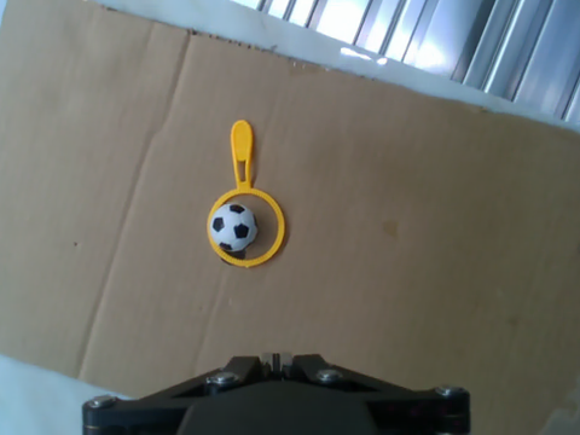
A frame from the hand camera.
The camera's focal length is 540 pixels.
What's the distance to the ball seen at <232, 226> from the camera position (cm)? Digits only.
38.6
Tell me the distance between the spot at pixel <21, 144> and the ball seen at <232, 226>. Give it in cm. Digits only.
18.9
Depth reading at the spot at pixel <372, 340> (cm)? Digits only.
41.3
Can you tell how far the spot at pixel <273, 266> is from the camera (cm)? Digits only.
41.8
